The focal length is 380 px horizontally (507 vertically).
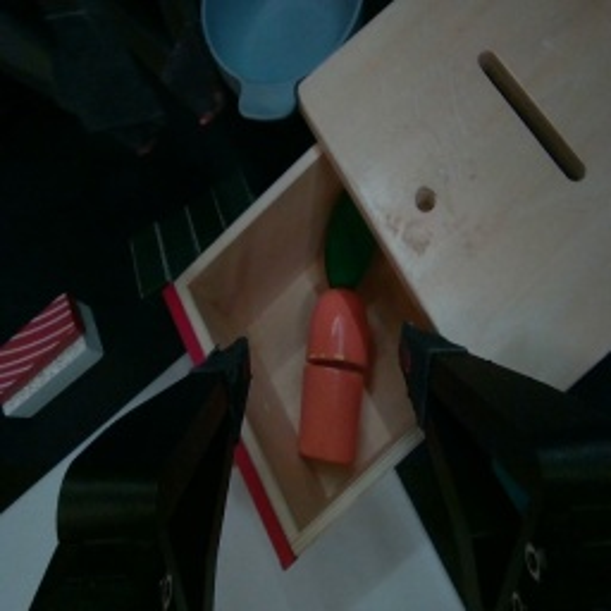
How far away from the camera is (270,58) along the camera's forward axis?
0.31 m

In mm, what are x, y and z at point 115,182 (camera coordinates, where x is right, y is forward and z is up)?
(-159, 309, 75)

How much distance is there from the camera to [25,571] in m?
0.25

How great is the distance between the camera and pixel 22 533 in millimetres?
253

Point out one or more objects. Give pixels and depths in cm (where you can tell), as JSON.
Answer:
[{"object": "open drawer", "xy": [263, 359], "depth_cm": 25.0}, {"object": "toy carrot", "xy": [332, 373]}]

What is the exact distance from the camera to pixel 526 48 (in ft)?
0.56

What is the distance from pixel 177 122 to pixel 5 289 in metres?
0.17

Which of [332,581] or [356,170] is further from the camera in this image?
[332,581]

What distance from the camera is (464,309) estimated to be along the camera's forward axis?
5.96 inches

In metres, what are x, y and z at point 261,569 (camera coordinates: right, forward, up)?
(-0.028, 0.225, -0.121)

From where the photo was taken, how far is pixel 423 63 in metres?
0.18

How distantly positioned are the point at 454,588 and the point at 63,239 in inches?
13.29

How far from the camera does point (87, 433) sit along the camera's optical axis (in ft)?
0.86

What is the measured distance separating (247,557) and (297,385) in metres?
0.08

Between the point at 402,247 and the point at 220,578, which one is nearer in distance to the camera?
the point at 402,247

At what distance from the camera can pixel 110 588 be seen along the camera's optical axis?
0.218 feet

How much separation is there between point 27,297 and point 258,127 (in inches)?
8.30
